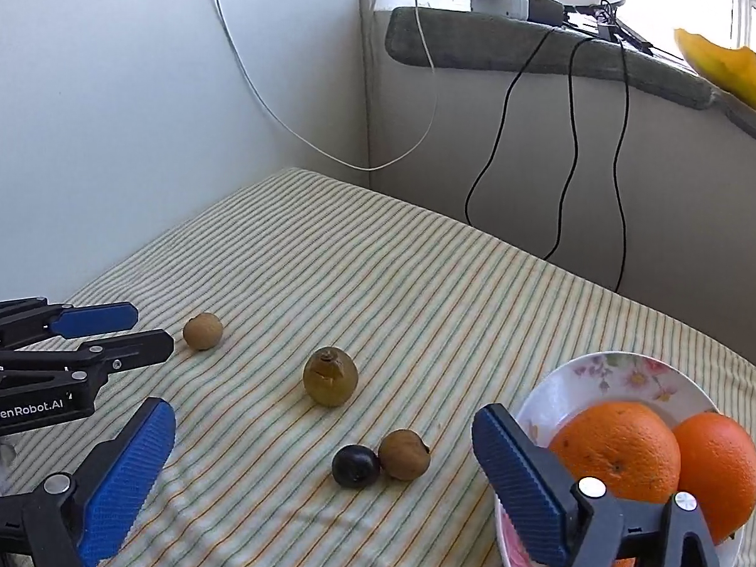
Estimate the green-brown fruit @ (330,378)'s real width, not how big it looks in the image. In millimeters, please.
Roughly 32 millimeters.

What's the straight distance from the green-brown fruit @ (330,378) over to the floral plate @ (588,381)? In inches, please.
Roughly 6.1 inches.

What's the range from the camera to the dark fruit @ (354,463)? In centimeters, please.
Roughly 17.8 centimeters.

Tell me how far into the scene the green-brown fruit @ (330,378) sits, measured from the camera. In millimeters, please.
Roughly 214 millimeters.

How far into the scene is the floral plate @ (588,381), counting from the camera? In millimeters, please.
Roughly 182 millimeters.

